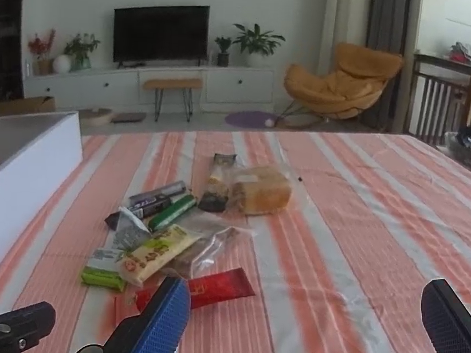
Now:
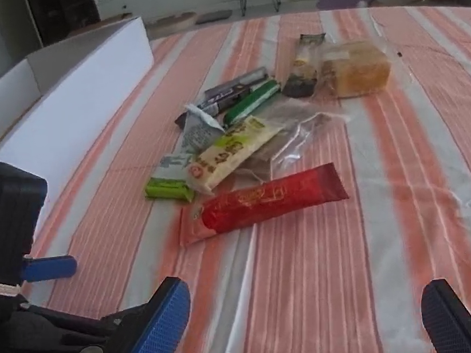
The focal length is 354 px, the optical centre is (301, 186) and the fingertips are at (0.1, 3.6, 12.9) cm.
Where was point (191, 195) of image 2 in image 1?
[122, 285]
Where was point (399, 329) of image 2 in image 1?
out of view
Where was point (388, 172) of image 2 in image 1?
[287, 278]
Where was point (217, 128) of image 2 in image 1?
[145, 231]
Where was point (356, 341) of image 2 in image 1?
out of view
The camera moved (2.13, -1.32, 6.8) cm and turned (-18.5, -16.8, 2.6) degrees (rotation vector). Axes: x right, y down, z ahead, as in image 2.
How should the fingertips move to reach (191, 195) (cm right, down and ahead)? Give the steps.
In image 1: (122, 285)
Lens distortion: too large to triangulate
Depth ≈ 30.9 cm
Right of the camera ≈ -10.0 cm
Down from the camera ≈ 0.8 cm
From the fingertips = (right, down, depth) − fingertips = (-10.0, 0.8, 30.9) − (0.1, 3.6, 12.9) = (-10.1, -2.8, 18.0) cm
Would closing now pinch that exact spot? no
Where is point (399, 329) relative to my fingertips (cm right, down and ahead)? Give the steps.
In image 1: out of view, so can't triangulate
Depth ≈ 20.2 cm
Right of the camera ≈ 6.1 cm
Down from the camera ≈ 8.9 cm
From the fingertips = (right, down, depth) − fingertips = (6.1, 8.9, 20.2) − (0.1, 3.6, 12.9) = (6.0, 5.3, 7.3) cm
Would closing now pinch that exact spot? no
